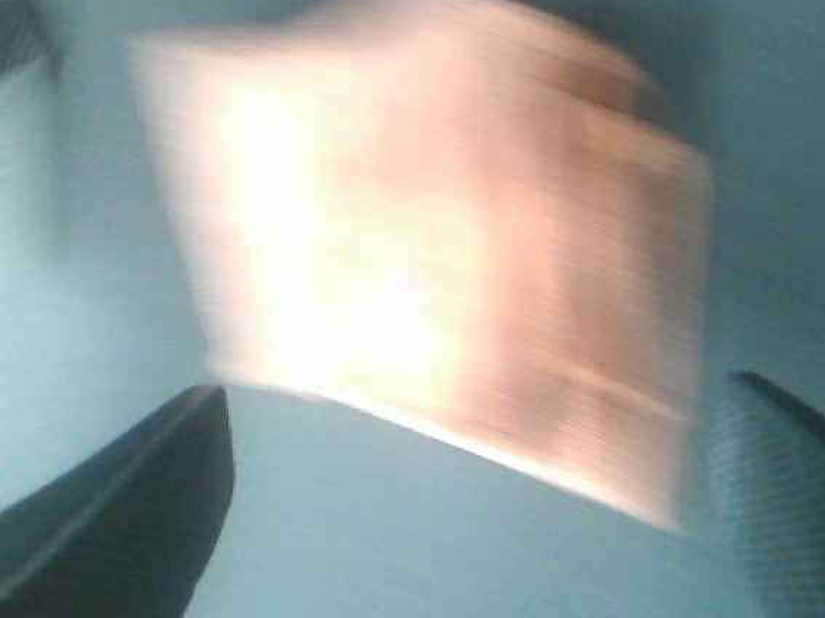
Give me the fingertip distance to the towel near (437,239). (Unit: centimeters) 11.5
